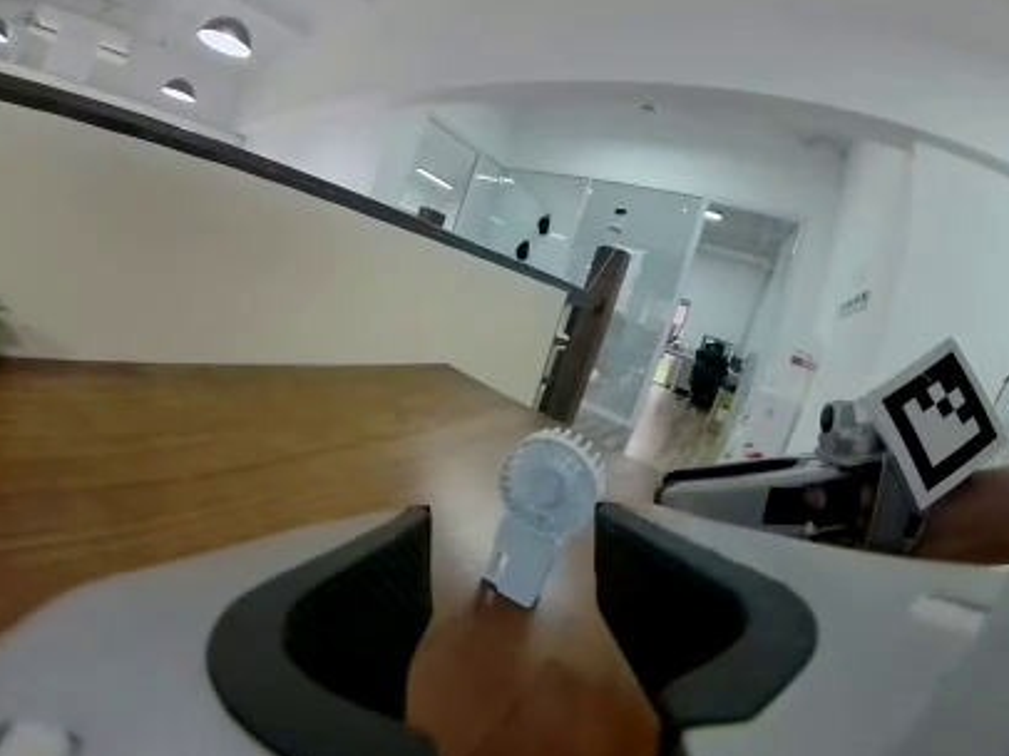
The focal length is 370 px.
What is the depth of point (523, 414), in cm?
66.5
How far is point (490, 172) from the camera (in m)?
4.36
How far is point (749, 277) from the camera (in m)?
3.90
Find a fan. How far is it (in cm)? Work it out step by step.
Pixel: (543, 511)
Opposite edges: (500, 490), (571, 537)
Apparent size = √((571 - 500)² + (537 - 490)²) = 85 px
Actual size ≈ 5.7 cm
Distance = focal length · actual size / apparent size = 370 · 5.7 / 85 = 24.8 cm
